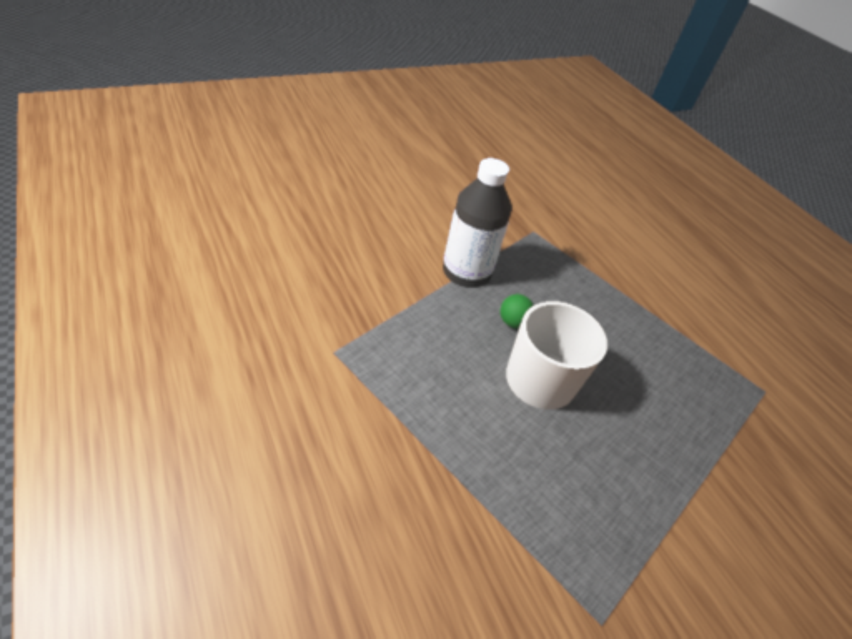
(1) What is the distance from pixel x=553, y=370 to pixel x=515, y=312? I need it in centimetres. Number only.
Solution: 11
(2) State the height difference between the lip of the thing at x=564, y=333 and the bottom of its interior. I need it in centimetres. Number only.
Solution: 7
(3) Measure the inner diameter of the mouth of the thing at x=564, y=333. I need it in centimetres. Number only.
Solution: 8
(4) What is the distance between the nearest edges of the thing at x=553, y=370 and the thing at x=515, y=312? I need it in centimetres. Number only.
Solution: 2
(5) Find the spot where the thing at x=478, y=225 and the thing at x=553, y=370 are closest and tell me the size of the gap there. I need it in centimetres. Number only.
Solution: 10
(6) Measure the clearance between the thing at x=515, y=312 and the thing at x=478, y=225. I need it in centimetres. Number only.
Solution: 5
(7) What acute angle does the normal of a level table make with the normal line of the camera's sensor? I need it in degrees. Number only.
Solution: 42
